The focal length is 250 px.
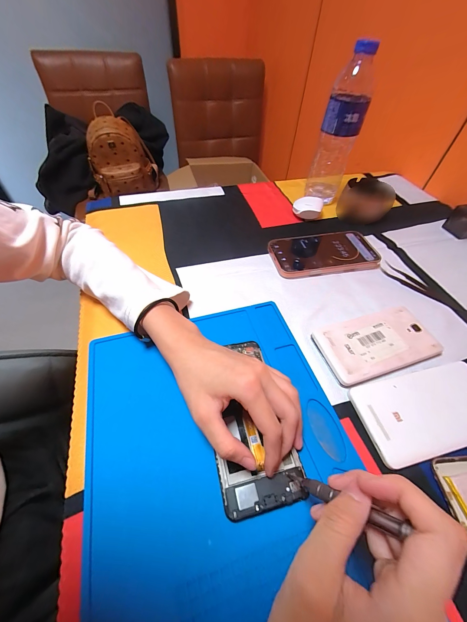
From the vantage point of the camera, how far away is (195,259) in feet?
1.26

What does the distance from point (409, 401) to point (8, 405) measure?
58.4 centimetres

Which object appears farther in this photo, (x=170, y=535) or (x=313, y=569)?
(x=170, y=535)

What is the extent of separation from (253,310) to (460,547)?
251mm

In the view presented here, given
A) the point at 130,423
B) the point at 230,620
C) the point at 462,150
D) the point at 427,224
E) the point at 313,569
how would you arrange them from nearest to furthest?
the point at 313,569
the point at 230,620
the point at 130,423
the point at 427,224
the point at 462,150

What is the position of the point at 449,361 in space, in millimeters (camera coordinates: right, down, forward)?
(250, 58, 291)

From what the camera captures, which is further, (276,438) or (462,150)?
(462,150)

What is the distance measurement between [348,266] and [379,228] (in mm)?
148

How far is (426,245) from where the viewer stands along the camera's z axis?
0.46 metres

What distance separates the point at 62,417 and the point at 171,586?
398mm

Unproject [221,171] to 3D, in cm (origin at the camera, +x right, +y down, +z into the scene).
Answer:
(-5.3, -60.0, 108.0)

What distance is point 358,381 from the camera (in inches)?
10.38

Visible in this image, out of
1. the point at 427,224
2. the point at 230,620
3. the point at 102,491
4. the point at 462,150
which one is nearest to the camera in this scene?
the point at 230,620

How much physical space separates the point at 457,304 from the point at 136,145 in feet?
3.54

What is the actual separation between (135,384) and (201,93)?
124.4cm

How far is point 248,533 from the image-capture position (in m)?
0.19

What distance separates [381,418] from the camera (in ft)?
0.80

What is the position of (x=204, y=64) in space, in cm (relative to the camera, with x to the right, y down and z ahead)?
(-11.5, -98.0, 99.7)

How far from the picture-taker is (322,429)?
242mm

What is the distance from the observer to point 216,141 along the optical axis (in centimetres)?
112.5

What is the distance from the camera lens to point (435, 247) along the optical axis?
453mm

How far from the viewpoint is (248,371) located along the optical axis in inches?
8.08
